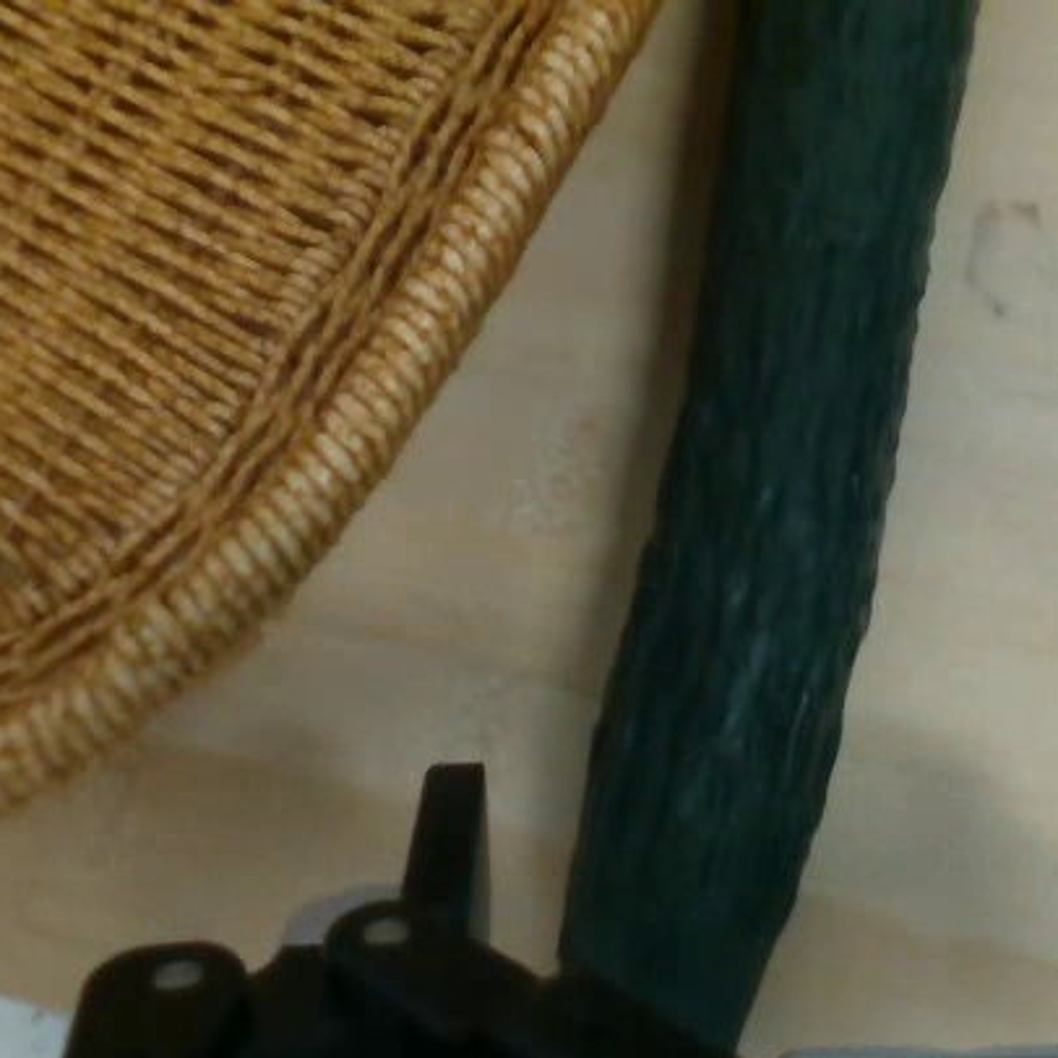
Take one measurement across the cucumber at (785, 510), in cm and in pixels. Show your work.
True size ≈ 3.3 cm
Opposite edges: (662, 485), (881, 530)
Size in the image = √((881 - 662)² + (530 - 485)²) = 224 px
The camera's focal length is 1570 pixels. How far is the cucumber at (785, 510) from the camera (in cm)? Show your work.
Depth = focal length · true size / size in the image = 1570 · 3.3 / 224 = 23.1 cm
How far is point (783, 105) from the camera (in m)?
0.246
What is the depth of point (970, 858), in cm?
24.5
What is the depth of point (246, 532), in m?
0.185
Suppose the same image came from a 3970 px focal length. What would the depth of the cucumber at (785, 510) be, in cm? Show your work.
Depth = focal length · true size / size in the image = 3970 · 3.3 / 224 = 58.5 cm
